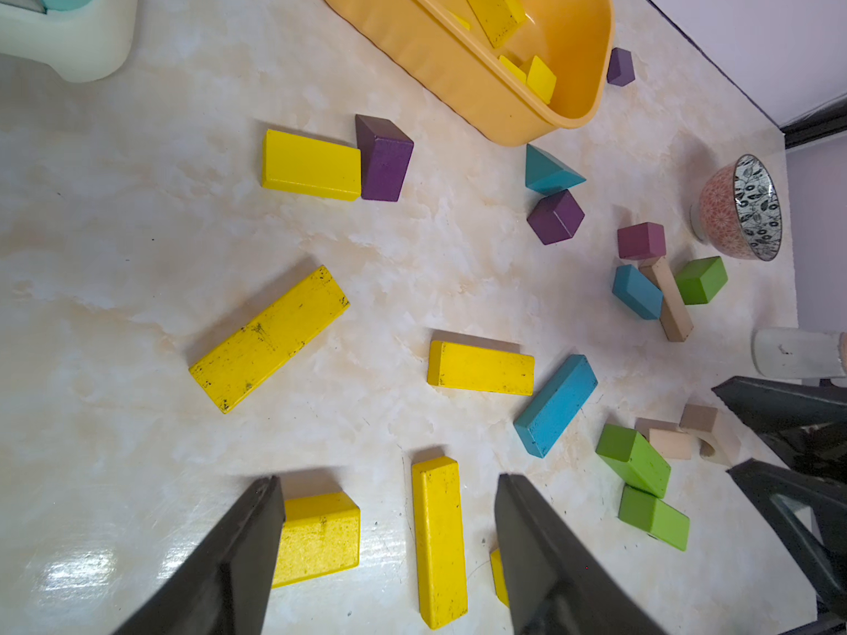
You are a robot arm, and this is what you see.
**Question:** What's the z-distance of the short yellow block at 262,346 from the camera (cm)?
**Answer:** approx. 20.4 cm

**Question:** How much lateral travel brings the tool tip in line with the orange-yellow tub at 405,8 (cm)?
**Answer:** 1.2 cm to the right

**Question:** Is the pointing axis of your fingers within 4 cm of the short yellow block at 262,346?
**Answer:** no

